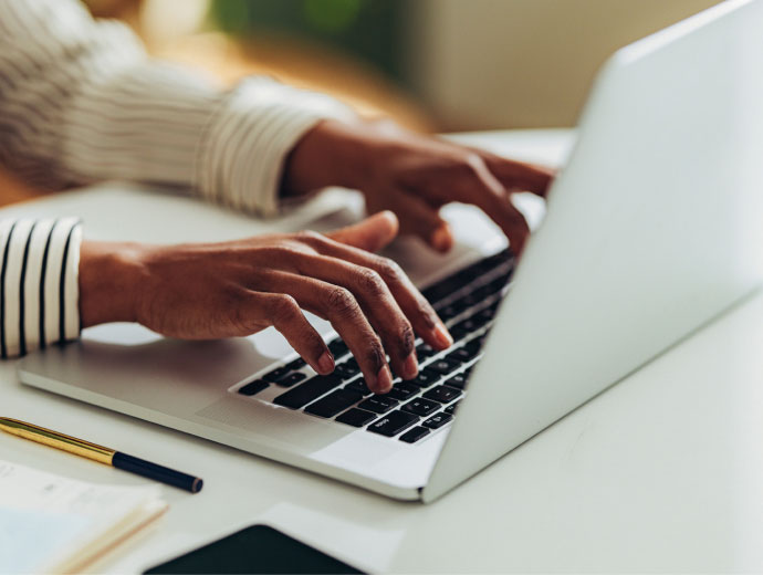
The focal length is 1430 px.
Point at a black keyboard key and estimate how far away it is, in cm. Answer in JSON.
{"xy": [307, 391], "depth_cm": 70.1}
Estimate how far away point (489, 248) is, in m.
0.941
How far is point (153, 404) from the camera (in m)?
0.697
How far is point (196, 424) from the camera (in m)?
0.677
